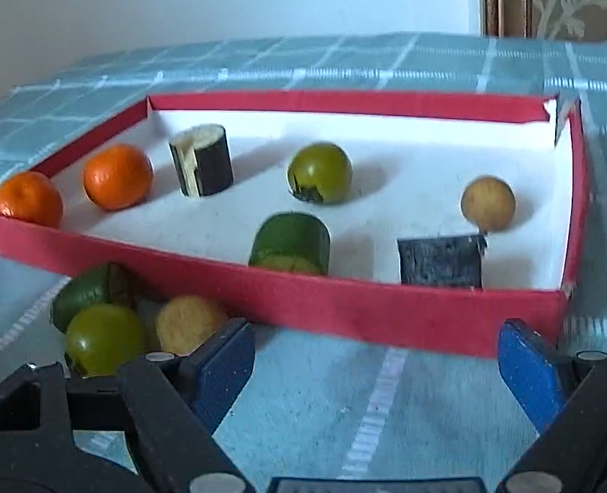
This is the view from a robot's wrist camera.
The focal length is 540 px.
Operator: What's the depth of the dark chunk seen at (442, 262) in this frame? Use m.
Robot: ~0.183 metres.
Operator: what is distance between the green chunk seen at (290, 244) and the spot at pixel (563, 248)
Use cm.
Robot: ~11.8 centimetres.
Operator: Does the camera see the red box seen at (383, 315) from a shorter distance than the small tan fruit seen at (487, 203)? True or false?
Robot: True.
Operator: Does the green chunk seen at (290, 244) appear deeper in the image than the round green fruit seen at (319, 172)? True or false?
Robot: False.
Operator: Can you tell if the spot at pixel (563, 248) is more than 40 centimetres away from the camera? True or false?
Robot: False.
